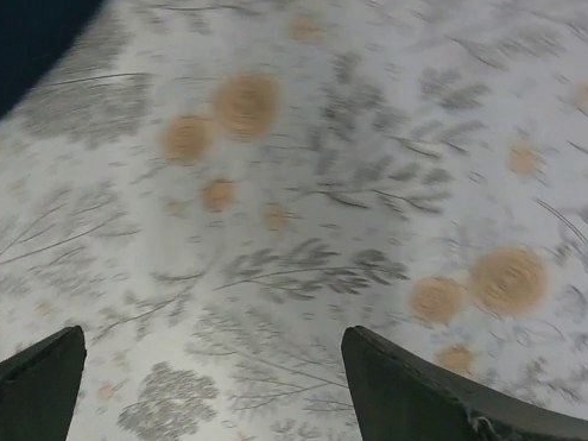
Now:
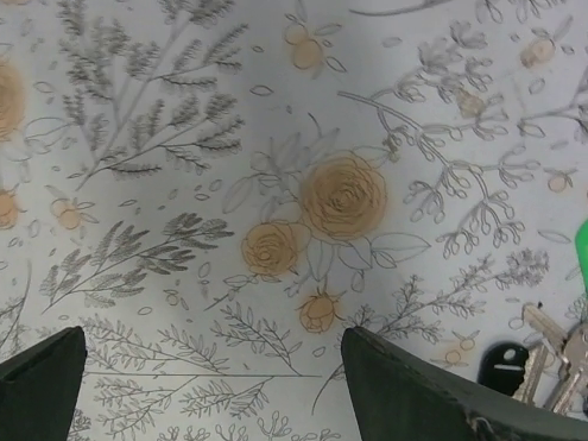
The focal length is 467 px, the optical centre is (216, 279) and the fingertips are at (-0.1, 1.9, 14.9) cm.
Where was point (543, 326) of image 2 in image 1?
out of view
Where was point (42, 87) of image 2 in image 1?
[294, 111]
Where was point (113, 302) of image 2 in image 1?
[282, 300]
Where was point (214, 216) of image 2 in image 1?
[398, 260]
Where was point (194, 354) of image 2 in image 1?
[334, 364]
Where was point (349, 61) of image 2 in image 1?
[554, 180]
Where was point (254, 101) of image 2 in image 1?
[466, 183]
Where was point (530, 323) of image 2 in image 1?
out of view
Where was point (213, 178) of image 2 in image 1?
[409, 230]
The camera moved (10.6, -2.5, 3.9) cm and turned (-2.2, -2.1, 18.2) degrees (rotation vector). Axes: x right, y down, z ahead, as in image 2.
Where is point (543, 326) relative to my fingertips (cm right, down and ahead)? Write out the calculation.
Same point in image 1: out of view, so can't triangulate
Estimated depth: about 21.1 cm
Right of the camera: about 15.0 cm
Down from the camera: about 2.1 cm
From the fingertips = (right, down, depth) - fingertips = (15.0, 2.1, 21.1) - (-0.1, 1.9, 14.9) = (15.1, 0.2, 6.2) cm
Would closing now pinch that exact spot? no
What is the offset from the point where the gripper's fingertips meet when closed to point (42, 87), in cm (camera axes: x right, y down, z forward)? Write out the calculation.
Same point in image 1: (294, 111)
Lens distortion: small
Corrected for the turn = (294, 111) rotated by (2.2, 2.1, -18.2) degrees = (252, 71)
Parallax in x = 252 - 42 = 210 px
Pixels from centre = 252 - 216 = 36 px
Depth = (focal length * move right - pixels from centre * move ahead) / parallax = (467 * 10.6 - 36 * 3.9) / 210 = (4950.2 - 140.4) / 210 = 4809.8 / 210 = 22.9 cm
Right of the camera: about -8.7 cm
Down from the camera: about -9.5 cm
From the fingertips = (right, down, depth) - fingertips = (-8.7, -9.5, 22.9) - (-0.1, 1.9, 14.9) = (-8.6, -11.4, 8.0) cm
Would closing now pinch that exact spot? no
